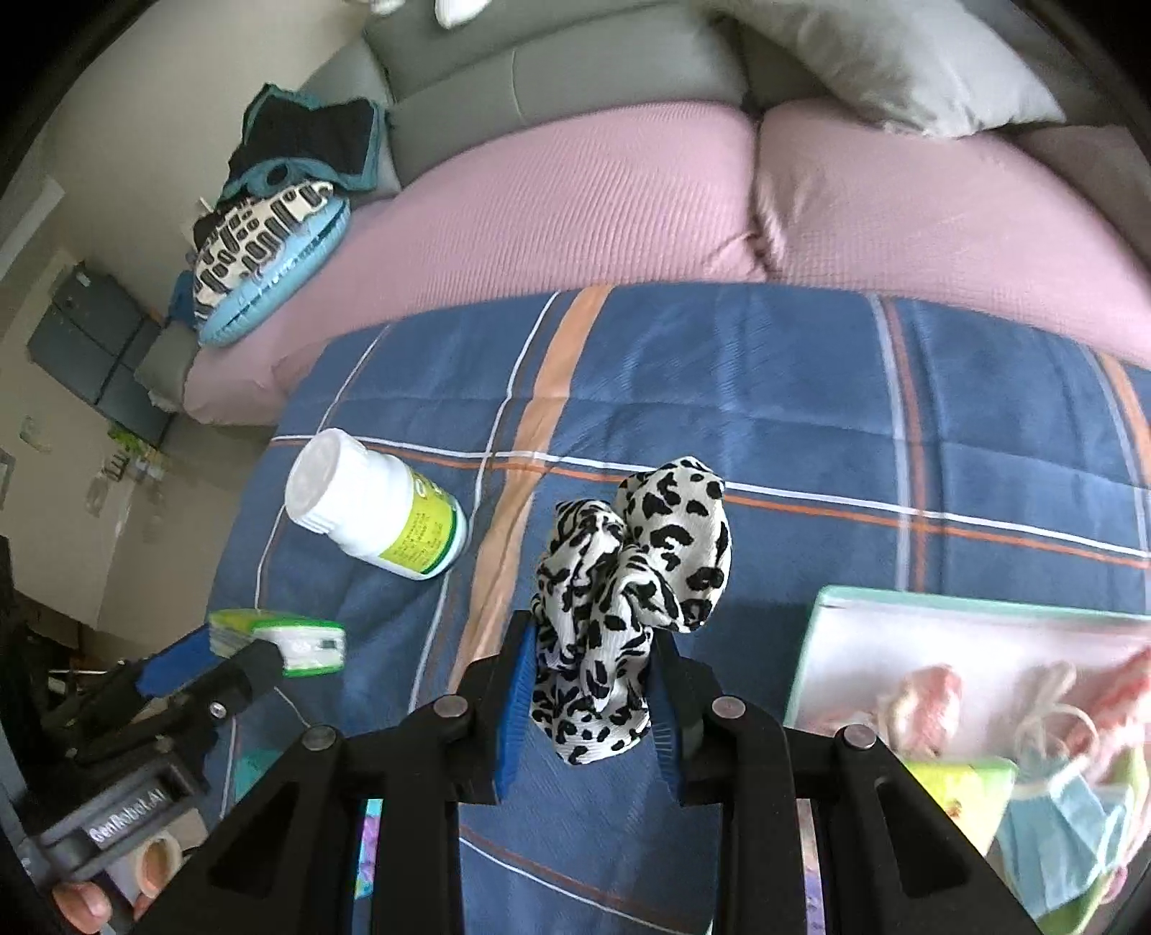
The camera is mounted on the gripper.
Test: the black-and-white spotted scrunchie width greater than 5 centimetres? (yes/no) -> No
